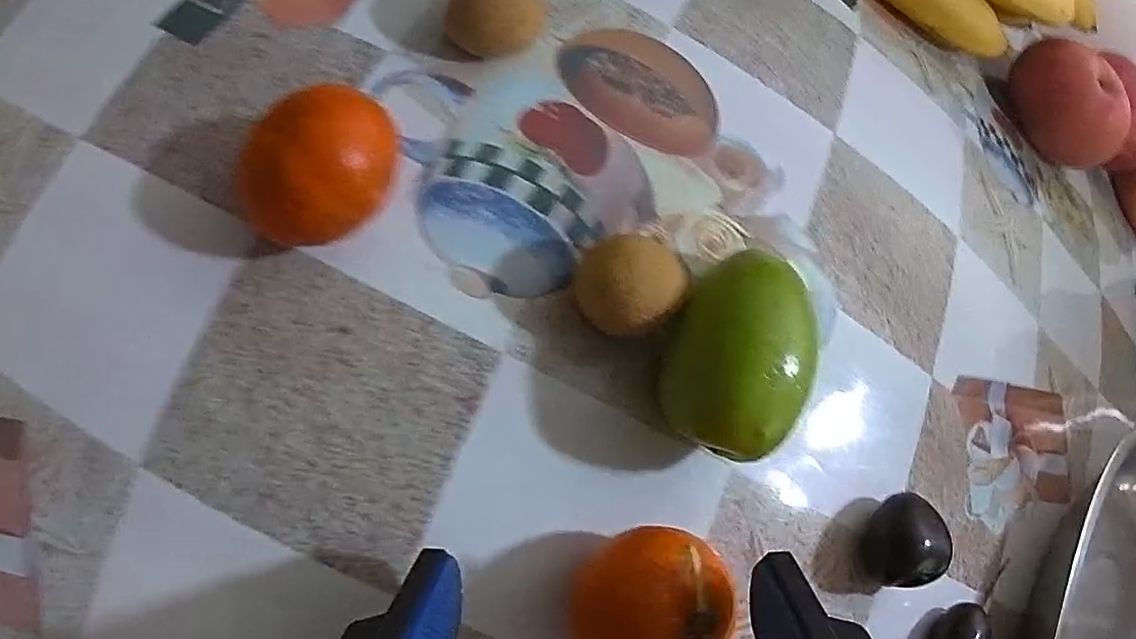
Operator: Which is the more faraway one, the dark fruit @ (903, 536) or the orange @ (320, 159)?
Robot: The dark fruit.
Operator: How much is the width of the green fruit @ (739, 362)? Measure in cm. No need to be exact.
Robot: 3 cm, roughly.
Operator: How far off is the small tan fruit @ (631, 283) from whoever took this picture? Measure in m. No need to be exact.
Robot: About 0.14 m from the camera.
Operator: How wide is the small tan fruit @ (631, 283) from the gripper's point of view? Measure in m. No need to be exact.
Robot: I'd put it at 0.03 m.
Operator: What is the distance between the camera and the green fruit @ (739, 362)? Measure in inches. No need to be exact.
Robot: 5 in from the camera.
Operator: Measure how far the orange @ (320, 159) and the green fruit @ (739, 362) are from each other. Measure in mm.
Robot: Around 96 mm.
